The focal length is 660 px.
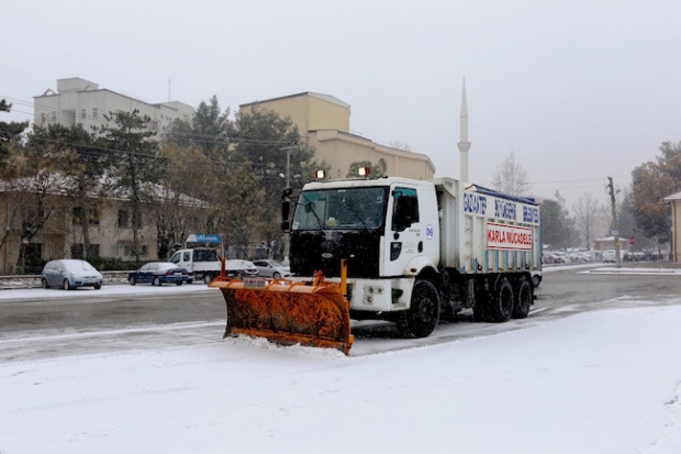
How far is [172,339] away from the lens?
500 inches

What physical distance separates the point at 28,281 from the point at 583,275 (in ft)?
112

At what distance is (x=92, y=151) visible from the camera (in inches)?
1735

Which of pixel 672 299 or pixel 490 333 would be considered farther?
pixel 672 299

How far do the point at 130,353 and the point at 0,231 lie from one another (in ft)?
117

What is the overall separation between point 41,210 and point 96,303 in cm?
2038

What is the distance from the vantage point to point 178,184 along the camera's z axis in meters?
45.2

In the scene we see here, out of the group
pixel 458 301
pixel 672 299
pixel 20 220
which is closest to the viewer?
pixel 458 301

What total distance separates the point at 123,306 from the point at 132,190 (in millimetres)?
26370

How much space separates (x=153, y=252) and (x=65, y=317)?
35.2 m

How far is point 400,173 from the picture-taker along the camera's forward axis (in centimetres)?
7481

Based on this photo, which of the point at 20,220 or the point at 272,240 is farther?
the point at 272,240

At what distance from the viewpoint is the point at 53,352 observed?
435 inches

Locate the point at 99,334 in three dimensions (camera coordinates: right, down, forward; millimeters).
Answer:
(-4911, 2193, 13539)

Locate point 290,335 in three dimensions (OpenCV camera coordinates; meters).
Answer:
(-0.82, 1.78, 10.90)

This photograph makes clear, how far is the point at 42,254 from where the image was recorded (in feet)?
147

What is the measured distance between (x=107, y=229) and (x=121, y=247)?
2.15 m

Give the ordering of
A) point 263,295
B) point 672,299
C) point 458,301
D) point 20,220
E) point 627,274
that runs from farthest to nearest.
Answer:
point 627,274
point 20,220
point 672,299
point 458,301
point 263,295

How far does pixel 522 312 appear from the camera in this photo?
1658cm

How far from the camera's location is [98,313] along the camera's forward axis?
18453mm

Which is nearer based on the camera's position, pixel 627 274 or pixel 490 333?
pixel 490 333

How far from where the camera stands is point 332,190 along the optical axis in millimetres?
12266

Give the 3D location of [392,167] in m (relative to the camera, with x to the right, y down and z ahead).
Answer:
(5.89, -6.69, 75.00)
